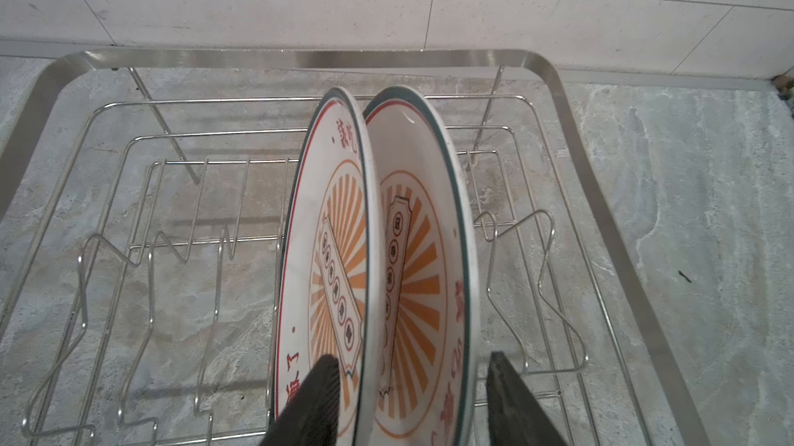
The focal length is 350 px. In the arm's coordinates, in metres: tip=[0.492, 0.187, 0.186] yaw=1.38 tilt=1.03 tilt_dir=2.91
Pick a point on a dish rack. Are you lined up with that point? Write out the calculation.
Dish rack: pixel (163, 261)
Where the gripper would land if lowered vertically: (390, 388)
Offset right in the picture: about -0.167 m
Offset up in the picture: about 0.082 m
Picture right, in the arm's axes = (cos(yaw), sin(yaw)) = (cos(1.38), sin(1.38)) = (0.190, 0.982)
Picture up, in the arm's axes = (-sin(yaw), cos(yaw)) = (-0.982, 0.190)
Move = offset right * picture right + offset up * picture up = -0.167 * (0.190, 0.982) + 0.082 * (-0.982, 0.190) = (-0.112, -0.148) m
Goal = tip + move = (0.492, 0.187) + (-0.112, -0.148) = (0.380, 0.039) m
Distance to move = sqrt((-0.112)^2 + (-0.148)^2) = 0.186 m
Lined up (within 0.02 m)? 0.186 >= 0.02, so no
